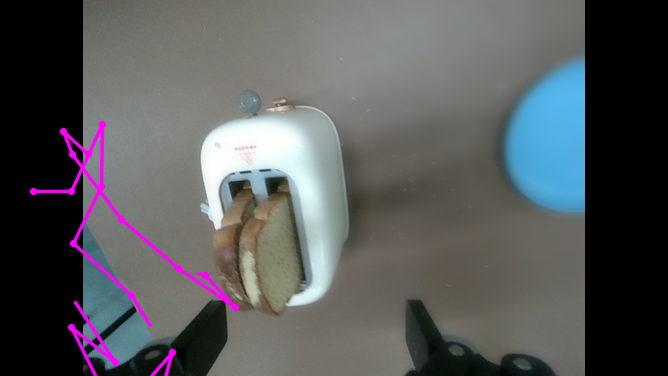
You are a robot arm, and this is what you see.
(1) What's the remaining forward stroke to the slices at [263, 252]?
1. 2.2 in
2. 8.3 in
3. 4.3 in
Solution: 3. 4.3 in
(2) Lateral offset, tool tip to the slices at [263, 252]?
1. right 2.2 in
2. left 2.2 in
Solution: 2. left 2.2 in
